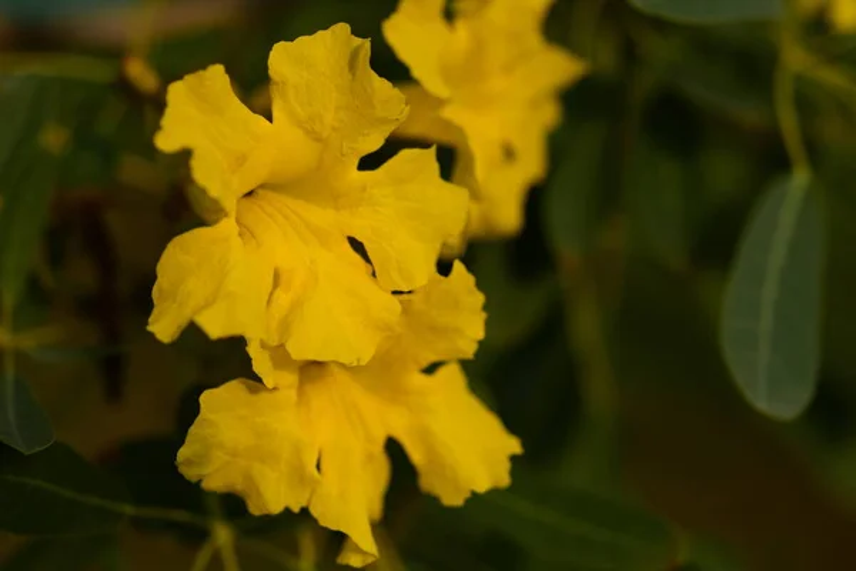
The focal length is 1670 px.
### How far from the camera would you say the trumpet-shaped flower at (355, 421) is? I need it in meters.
About 0.341 meters from the camera.

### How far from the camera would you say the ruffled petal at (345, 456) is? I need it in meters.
About 0.335 meters from the camera.

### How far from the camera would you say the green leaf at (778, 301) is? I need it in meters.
About 0.406 meters from the camera.

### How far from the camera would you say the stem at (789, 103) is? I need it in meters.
About 0.447 meters from the camera.

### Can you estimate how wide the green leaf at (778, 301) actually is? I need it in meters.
Looks like 0.022 meters.

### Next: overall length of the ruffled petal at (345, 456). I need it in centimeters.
Maybe 4.0 centimeters.

